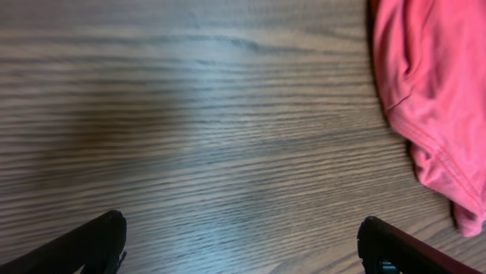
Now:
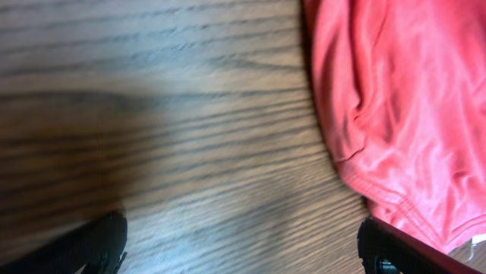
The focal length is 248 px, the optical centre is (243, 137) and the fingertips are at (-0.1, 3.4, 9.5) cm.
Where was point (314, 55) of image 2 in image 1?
[375, 30]
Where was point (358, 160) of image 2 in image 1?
[404, 106]
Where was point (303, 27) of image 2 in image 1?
[368, 9]
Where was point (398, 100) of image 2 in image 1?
[440, 69]
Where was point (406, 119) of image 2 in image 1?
[446, 83]
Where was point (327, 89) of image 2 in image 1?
[383, 54]
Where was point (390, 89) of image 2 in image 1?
[434, 60]
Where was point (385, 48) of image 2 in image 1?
[431, 28]
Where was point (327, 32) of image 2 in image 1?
[386, 13]
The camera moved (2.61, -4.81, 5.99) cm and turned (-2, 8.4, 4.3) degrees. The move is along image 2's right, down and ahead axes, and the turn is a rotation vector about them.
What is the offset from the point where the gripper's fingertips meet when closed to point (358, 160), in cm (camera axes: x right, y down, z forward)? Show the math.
In image 1: (404, 106)
Lens distortion: small
With the camera's turn undone = (404, 106) rotated by (2, -8.4, -4.3) degrees = (354, 90)
Shift in y = 90 - 160 = -70 px
Pixels from centre = 90 - 137 = -47 px
Depth = (focal length * move down - pixels from centre * move ahead) / shift = (248 * (-4.81) - (-47) * 5.99) / (-70) = (-1192.88 - (-281.53)) / (-70) = -911.35 / (-70) = 13.0 cm
Right of the camera = (x - centre x) * depth / focal length = (358 - 243) * 13.0 / 248 = 6.0 cm
Down from the camera = (y - centre y) * depth / focal length = (160 - 137) * 13.0 / 248 = 1.2 cm
Offset = (right, down, depth) - fingertips = (6.0, 1.2, 13.0) - (-0.1, 3.4, 9.5) = (6.1, -2.2, 3.5) cm
Is that point where the fingertips would close? no
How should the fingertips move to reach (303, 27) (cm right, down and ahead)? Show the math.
In image 1: (368, 9)
Lens distortion: small
With the camera's turn undone = (368, 9) rotated by (2, -8.4, -4.3) degrees = (318, -2)
Shift in y = -2 - 27 = -29 px
Pixels from centre = -2 - 137 = -139 px
Depth = (focal length * move down - pixels from centre * move ahead) / shift = (248 * (-4.81) - (-139) * 5.99) / (-29) = (-1192.88 - (-832.61)) / (-29) = -360.27 / (-29) = 12.4 cm
Right of the camera = (x - centre x) * depth / focal length = (303 - 243) * 12.4 / 248 = 3.0 cm
Down from the camera = (y - centre y) * depth / focal length = (27 - 137) * 12.4 / 248 = -5.5 cm
Offset = (right, down, depth) - fingertips = (3.0, -5.5, 12.4) - (-0.1, 3.4, 9.5) = (3.1, -8.9, 2.9) cm
Is that point where the fingertips would close? no
